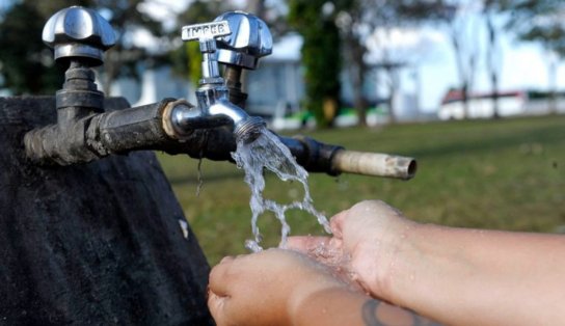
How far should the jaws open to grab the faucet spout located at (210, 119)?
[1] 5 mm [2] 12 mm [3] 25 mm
3
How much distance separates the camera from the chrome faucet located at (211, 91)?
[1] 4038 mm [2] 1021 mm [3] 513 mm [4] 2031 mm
2
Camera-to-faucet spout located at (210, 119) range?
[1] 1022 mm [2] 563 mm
1
